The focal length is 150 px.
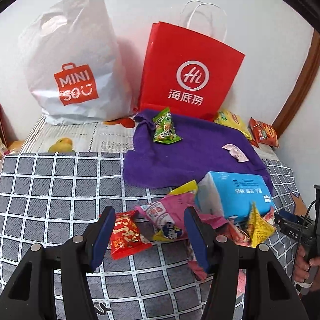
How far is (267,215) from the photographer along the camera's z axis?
220 millimetres

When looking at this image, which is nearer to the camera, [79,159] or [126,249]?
[126,249]

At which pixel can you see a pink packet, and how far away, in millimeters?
(167, 212), 182 millimeters

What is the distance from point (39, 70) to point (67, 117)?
0.144 meters

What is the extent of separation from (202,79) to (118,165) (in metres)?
0.291

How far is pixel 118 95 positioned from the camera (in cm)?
32.3

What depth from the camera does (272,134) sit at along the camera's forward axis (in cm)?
56.0

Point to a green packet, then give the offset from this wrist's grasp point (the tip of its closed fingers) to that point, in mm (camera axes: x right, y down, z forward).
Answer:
[165,126], offset (20, -117, 205)

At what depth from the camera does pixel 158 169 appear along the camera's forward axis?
0.245m

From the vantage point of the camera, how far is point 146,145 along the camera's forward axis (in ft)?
0.918

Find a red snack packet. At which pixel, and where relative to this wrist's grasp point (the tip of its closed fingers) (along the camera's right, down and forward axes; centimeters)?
(127, 234), offset (-3.1, 5.1, 4.8)

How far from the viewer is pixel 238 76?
0.436 meters

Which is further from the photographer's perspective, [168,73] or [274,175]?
[274,175]

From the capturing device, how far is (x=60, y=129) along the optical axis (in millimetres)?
308

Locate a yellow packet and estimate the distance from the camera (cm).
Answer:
(258, 226), 17.2 cm

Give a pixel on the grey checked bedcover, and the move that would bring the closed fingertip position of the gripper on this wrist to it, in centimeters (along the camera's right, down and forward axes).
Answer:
(53, 187), offset (-16.7, -0.1, 7.8)

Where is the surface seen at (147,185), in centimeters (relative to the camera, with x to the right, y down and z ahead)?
(-2.1, 4.3, 25.1)

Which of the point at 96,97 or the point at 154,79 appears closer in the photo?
the point at 96,97

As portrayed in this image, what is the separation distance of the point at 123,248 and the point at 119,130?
0.868 feet

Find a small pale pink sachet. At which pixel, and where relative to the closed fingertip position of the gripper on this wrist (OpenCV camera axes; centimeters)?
(236,152), offset (22.0, -6.7, 25.6)

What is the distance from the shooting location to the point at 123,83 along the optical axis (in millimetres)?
314

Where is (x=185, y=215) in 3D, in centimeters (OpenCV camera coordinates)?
(2.0, 4.1, 10.8)

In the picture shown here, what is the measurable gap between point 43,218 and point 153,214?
0.170 meters
